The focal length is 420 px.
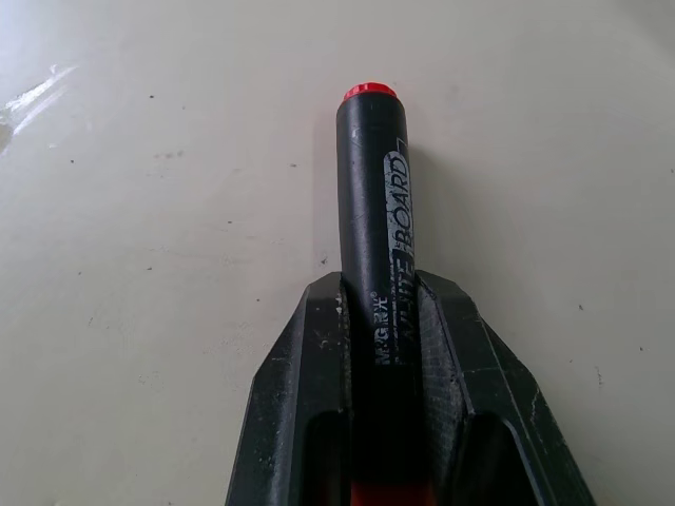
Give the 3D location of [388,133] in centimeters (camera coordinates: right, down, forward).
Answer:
(1.3, -2.9, 10.0)

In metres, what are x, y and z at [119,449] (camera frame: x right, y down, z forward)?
(-0.047, 0.043, 0.090)

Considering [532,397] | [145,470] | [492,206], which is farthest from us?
[492,206]

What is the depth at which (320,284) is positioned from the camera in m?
0.089

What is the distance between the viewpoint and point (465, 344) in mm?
68

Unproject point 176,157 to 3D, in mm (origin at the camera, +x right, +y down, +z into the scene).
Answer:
(-46, -28, 120)

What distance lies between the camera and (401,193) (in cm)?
9.6

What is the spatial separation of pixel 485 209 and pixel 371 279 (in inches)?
1.79

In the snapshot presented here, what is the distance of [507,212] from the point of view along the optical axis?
113mm

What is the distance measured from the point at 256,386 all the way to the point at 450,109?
0.101 meters

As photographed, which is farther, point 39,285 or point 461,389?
point 39,285

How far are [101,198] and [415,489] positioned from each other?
4.19 inches

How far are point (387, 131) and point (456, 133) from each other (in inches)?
1.29

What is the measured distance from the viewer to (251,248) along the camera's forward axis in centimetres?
10.9

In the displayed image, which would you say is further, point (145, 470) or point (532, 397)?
point (145, 470)

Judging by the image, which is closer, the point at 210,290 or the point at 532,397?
the point at 532,397

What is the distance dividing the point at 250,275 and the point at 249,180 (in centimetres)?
2.8

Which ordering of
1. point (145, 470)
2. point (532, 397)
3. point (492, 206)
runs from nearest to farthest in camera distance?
point (532, 397) < point (145, 470) < point (492, 206)

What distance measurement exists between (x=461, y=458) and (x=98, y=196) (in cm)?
11.1

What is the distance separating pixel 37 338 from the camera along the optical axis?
100mm

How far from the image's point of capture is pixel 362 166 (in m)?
0.098

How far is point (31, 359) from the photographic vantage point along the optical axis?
9.8cm

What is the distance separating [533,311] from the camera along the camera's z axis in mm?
103
